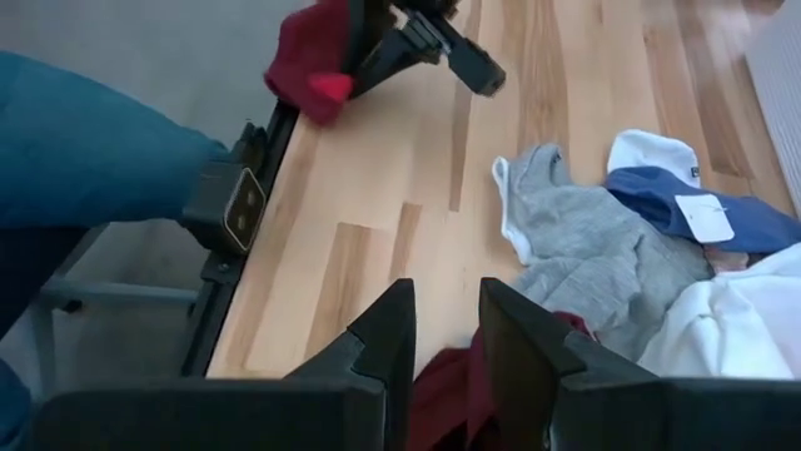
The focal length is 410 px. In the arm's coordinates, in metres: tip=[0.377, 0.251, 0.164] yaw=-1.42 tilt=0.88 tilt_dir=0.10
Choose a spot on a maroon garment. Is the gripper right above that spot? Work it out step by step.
Maroon garment: pixel (431, 395)
Going straight down, the gripper lands at: (409, 386)
Gap right in the image ≈ 0.010 m
Gap up in the image ≈ -0.010 m
Image right, in the arm's axes = (cos(yaw), sin(yaw)) = (cos(-1.42), sin(-1.42)) = (0.150, -0.989)
Image up, in the arm's axes = (-sin(yaw), cos(yaw)) = (0.989, 0.150)
Move = gap right × image right + gap up × image up = 0.010 × (0.150, -0.989) + (-0.010) × (0.989, 0.150) = (-0.008, -0.011) m
New position = tip + move = (0.377, 0.251) + (-0.008, -0.011) = (0.369, 0.240) m
Length of the move = √((-0.008)² + (-0.011)²) = 0.014 m
Lined up (within 0.02 m)? 0.014 < 0.02, so yes
